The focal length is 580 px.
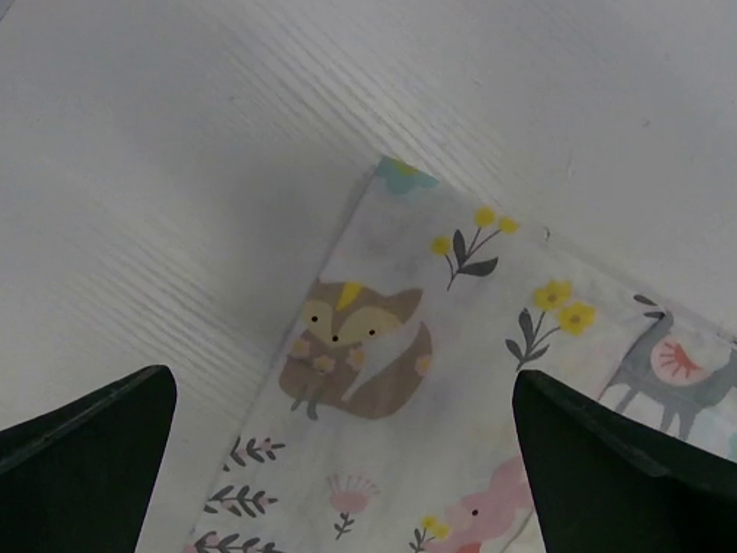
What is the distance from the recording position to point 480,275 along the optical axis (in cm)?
22.1

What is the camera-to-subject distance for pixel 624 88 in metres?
0.215

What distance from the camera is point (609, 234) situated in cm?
22.4

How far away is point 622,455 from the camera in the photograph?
87mm

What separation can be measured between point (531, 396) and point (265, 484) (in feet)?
0.447

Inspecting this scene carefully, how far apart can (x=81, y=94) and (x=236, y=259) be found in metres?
0.076

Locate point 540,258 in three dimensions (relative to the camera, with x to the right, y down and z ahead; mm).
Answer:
(66, -7, 223)

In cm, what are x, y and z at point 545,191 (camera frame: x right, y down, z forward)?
(6.6, -3.2, 21.9)

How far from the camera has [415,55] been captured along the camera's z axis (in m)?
0.206

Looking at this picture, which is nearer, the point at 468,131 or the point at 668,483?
the point at 668,483

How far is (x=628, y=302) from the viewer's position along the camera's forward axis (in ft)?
0.753

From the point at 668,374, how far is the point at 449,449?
0.318ft

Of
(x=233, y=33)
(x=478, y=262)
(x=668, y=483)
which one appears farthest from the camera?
(x=478, y=262)

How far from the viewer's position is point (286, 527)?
23.1 centimetres

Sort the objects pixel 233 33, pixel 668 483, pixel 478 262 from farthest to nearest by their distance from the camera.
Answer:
pixel 478 262
pixel 233 33
pixel 668 483

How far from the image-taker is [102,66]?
0.649 feet

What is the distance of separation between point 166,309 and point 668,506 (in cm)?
18.2

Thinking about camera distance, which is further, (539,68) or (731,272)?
(731,272)

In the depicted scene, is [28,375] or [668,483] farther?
[28,375]

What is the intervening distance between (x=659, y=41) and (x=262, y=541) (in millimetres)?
247

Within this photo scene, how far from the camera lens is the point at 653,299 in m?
0.230

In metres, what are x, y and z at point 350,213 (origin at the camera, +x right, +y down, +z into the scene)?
(-0.006, -0.023, 0.213)
